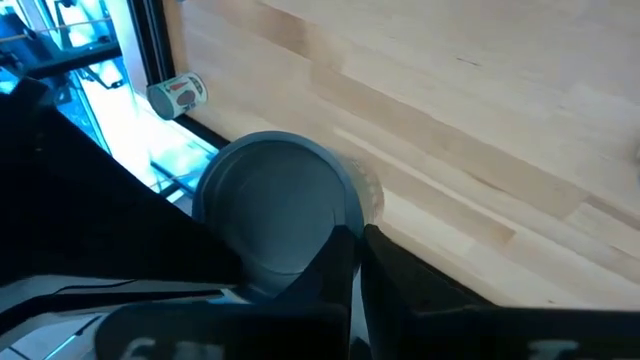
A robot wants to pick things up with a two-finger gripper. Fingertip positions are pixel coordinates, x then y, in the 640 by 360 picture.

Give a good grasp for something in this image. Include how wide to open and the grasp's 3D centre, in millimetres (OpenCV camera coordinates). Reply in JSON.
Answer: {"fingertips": [[160, 75], [185, 118]], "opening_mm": 85, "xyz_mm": [-278, -159, 599]}

